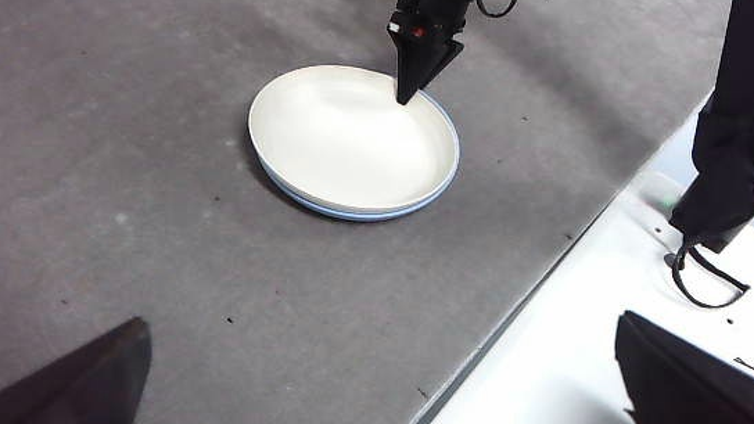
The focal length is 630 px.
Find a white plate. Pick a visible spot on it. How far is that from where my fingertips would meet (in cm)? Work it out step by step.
Where the fingertips would meet: at (391, 331), depth ≈ 12.3 cm
White plate: at (330, 132), depth ≈ 63.1 cm
Ahead = object depth − fingertip depth = 63.1 − 12.3 = 50.8 cm
Right of the fingertips ≈ -5.7 cm
Down from the fingertips ≈ -7.8 cm
Straight-line distance = √(ahead² + right² + down²) = √(50.8² + (-5.7)² + (-7.8)²) = 51.7 cm
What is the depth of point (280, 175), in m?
0.567
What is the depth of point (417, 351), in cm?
50.1
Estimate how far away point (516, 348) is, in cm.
52.1
